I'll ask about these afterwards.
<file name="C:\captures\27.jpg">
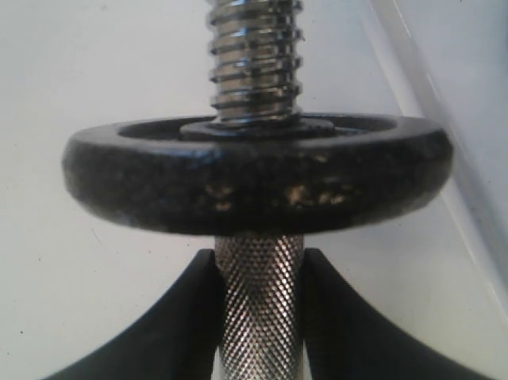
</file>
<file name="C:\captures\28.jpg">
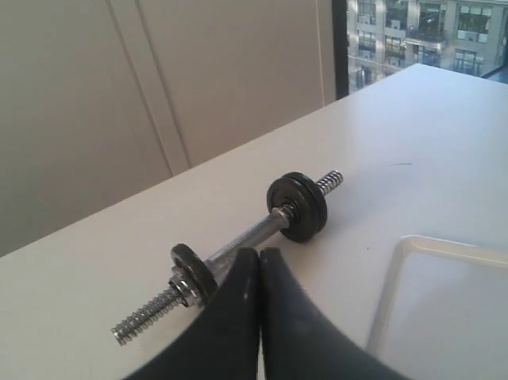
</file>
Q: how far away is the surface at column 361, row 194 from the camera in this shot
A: Approx. 59.4 cm.
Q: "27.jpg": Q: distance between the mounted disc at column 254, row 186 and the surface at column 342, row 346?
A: Approx. 3.3 cm.
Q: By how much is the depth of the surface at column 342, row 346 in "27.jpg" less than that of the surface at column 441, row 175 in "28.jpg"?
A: 52.9 cm.
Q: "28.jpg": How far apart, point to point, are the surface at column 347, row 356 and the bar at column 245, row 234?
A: Approx. 42.2 cm.
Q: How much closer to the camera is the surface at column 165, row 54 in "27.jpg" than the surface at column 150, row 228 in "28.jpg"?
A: 40.1 cm.
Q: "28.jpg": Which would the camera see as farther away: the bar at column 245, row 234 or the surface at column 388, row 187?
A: The surface at column 388, row 187.
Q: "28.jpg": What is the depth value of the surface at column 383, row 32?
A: Approx. 290.7 cm.
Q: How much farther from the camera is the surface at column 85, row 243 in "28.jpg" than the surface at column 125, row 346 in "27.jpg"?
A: 54.3 cm.
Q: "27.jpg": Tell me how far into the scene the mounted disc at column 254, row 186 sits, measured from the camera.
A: Approx. 5.9 cm.
